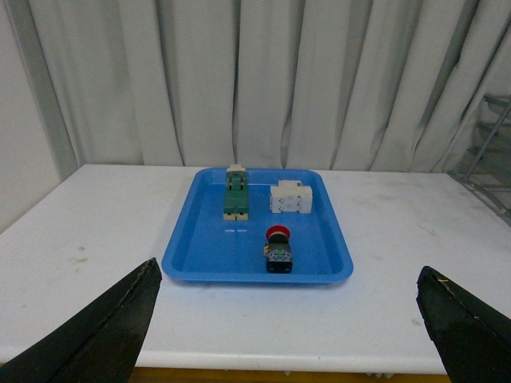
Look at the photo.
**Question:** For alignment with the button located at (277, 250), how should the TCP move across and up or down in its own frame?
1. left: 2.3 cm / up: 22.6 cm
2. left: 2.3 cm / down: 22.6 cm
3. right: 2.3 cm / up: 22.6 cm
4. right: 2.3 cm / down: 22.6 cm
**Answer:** 4. right: 2.3 cm / down: 22.6 cm

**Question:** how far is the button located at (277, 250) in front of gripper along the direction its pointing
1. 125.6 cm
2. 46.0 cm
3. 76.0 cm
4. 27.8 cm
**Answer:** 4. 27.8 cm

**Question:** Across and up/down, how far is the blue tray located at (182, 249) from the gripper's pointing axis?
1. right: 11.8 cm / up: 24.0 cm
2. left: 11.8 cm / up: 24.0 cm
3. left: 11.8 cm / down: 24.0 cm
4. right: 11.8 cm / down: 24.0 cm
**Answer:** 3. left: 11.8 cm / down: 24.0 cm

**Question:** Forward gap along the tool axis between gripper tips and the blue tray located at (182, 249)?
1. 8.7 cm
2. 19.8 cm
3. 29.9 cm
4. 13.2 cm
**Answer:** 3. 29.9 cm

